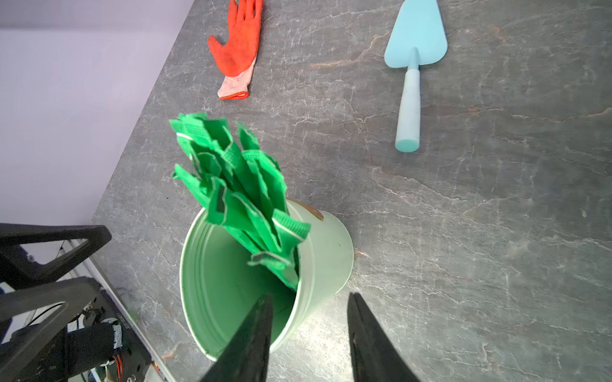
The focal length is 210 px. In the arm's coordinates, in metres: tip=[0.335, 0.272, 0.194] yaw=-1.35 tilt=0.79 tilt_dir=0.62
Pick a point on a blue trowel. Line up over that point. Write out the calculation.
Blue trowel: at (417, 45)
Spot straight below the gripper: (365, 268)
Gap right in the picture ~ 0.085 m
Gap up in the picture ~ 0.260 m
Picture right, in the arm's axes = (cos(yaw), sin(yaw)) = (cos(-1.35), sin(-1.35)) = (0.219, -0.976)
Picture up, in the arm's axes = (-sin(yaw), cos(yaw)) = (0.976, 0.219)
Move = gap right * picture right + gap up * picture up = 0.085 * (0.219, -0.976) + 0.260 * (0.976, 0.219) = (0.272, -0.026) m
Goal = tip + move = (0.335, 0.272) + (0.272, -0.026) = (0.607, 0.246) m
Distance to move = sqrt(0.272**2 + (-0.026)**2) = 0.273 m
Lined up before moving (within 0.02 m)? 0.273 >= 0.02, so no
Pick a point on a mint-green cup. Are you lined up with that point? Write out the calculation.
Mint-green cup: at (211, 313)
Spot straight below the gripper: (365, 268)
Gap right in the picture ~ -0.101 m
Gap up in the picture ~ -0.024 m
Picture right, in the arm's axes = (cos(yaw), sin(yaw)) = (cos(-1.35), sin(-1.35)) = (0.219, -0.976)
Picture up, in the arm's axes = (-sin(yaw), cos(yaw)) = (0.976, 0.219)
Move = gap right * picture right + gap up * picture up = -0.101 * (0.219, -0.976) + (-0.024) * (0.976, 0.219) = (-0.046, 0.093) m
Goal = tip + move = (0.335, 0.272) + (-0.046, 0.093) = (0.289, 0.365) m
Distance to move = sqrt((-0.046)**2 + 0.093**2) = 0.104 m
Lined up (within 0.02 m)? 0.104 >= 0.02, so no
